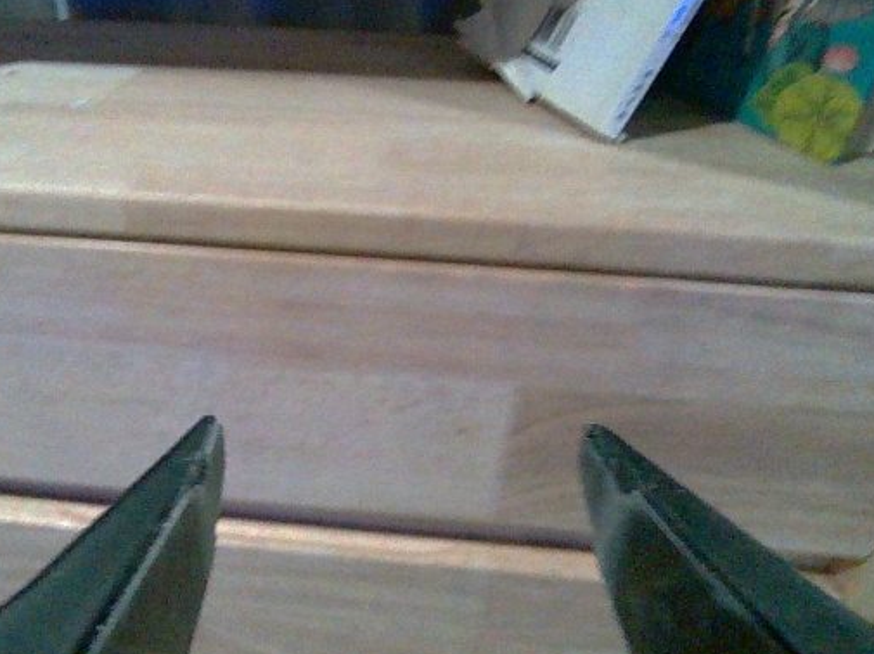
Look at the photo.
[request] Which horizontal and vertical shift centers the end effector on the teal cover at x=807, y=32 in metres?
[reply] 0.184 right and 0.024 up
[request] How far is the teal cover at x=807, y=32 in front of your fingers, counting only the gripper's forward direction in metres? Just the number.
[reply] 0.221
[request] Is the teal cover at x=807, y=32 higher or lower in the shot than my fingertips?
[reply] higher
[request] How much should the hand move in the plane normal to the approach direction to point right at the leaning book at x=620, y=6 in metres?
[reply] 0.114 right and 0.031 up
